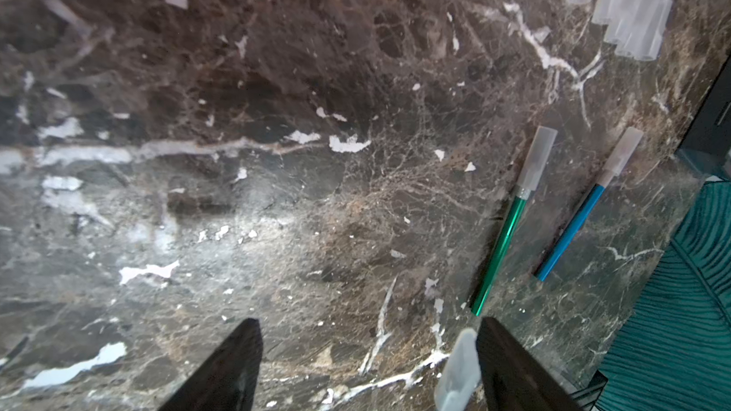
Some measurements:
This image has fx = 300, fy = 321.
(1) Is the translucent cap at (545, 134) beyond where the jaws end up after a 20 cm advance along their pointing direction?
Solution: no
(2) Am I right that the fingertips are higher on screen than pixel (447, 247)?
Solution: no
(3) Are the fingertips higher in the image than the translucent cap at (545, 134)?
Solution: no
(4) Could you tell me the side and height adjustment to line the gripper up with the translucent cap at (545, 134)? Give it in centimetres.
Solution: right 11.9 cm, then up 1.7 cm
